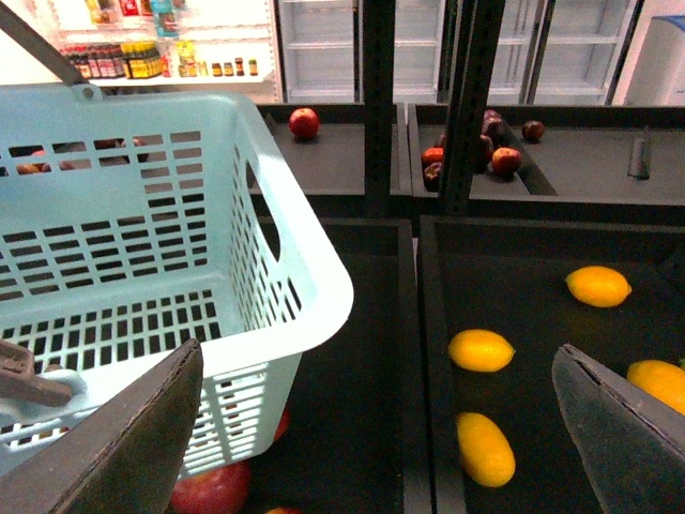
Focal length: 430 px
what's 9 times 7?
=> 9 times 7 is 63.
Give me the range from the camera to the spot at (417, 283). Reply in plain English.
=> Seen from the camera, the spot at (417, 283) lies at a depth of 74.8 cm.
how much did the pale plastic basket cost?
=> can't tell from a photo
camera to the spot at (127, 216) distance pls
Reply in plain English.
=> In camera coordinates, the spot at (127, 216) has a depth of 39.4 cm.
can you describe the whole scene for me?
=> it looks like a shop-style setup with dark bins holding yellow and red fruit, seen from between two gripper fingers. a pale blue-green plastic basket with slotted sides is on the left. behind the bins there are shelves with bottles and jars, and some empty-looking white shelving.
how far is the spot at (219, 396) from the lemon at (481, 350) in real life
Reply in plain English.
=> The straight-line distance between the lemon at (481, 350) and the spot at (219, 396) is 43.0 cm.
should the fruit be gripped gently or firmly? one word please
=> gently
